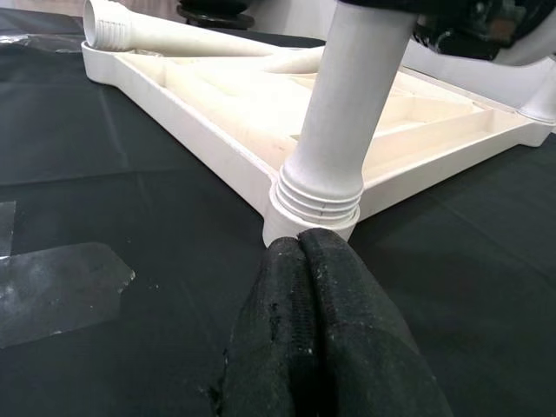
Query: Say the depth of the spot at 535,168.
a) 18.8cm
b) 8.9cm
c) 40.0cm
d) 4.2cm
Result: c
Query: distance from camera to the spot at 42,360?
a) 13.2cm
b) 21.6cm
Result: a
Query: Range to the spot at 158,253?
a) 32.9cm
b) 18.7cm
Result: b
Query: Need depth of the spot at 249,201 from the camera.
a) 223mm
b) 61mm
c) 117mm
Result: a
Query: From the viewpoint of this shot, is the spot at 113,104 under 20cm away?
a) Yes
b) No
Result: b
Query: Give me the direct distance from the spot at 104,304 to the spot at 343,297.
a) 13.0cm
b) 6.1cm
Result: a
